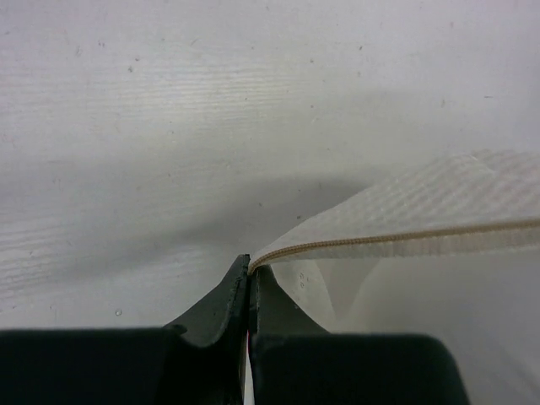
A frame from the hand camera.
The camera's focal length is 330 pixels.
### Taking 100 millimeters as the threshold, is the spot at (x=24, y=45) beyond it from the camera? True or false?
true

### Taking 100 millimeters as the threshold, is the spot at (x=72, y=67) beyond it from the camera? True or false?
true

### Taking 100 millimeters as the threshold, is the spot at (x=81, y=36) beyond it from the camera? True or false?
true

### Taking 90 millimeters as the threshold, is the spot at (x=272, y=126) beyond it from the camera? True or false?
true

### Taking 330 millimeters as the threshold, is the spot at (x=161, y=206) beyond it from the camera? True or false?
false

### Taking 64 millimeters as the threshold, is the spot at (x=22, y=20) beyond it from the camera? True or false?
true

